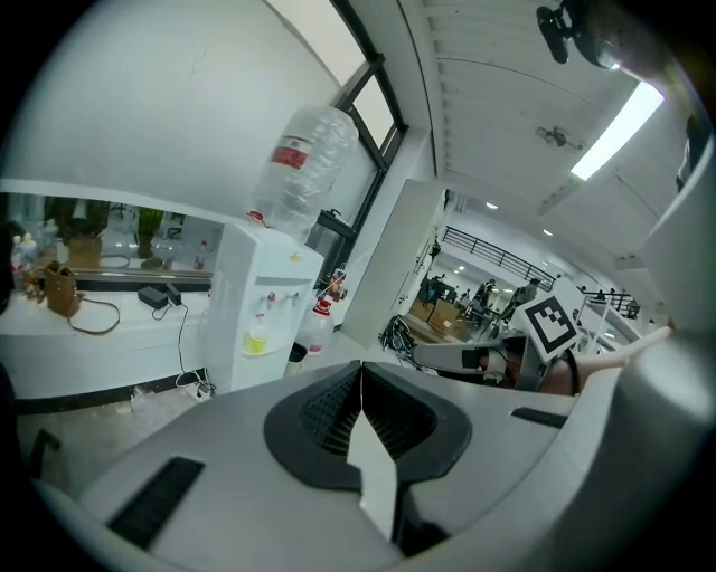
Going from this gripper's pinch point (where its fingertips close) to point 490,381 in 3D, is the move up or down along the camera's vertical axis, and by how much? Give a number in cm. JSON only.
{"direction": "down", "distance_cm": 5.7}

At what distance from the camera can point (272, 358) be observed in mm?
651

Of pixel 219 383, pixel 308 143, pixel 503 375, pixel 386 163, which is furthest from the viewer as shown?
pixel 386 163

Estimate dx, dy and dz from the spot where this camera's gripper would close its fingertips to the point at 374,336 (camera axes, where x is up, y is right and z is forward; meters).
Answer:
(-0.526, 0.147, 1.687)

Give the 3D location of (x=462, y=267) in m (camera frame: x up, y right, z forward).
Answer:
(0.698, 4.307, 6.454)

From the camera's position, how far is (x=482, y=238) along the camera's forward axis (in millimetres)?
6151

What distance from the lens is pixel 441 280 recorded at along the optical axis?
3.100 metres

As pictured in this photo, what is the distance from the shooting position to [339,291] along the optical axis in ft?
5.342

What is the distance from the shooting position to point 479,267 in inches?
244.21

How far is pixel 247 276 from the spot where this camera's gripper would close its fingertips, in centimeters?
45.6

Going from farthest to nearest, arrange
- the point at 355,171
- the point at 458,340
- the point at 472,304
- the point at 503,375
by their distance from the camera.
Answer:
the point at 472,304
the point at 458,340
the point at 355,171
the point at 503,375

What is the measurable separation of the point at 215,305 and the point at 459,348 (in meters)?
0.778

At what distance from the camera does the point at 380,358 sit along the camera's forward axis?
1.750m

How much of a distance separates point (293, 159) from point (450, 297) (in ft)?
11.742

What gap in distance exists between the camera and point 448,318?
253.9 centimetres

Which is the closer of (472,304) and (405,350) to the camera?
(405,350)

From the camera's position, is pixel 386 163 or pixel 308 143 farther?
pixel 386 163

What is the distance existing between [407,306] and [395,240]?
4.659 ft

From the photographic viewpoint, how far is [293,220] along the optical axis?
52.8 cm

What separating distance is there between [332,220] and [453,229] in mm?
6899

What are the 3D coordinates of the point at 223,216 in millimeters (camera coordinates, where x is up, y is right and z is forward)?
(390, -783, 773)

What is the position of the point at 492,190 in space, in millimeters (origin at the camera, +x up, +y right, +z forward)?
(1652, 2332, 2290)

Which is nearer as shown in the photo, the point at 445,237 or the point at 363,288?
the point at 363,288

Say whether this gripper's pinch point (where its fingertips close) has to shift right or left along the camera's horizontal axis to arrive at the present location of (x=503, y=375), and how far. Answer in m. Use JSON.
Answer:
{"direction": "right", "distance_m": 0.142}

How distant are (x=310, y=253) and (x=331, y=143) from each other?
0.385 metres

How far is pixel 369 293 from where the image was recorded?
1.803 metres

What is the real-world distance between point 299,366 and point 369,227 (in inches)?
59.76
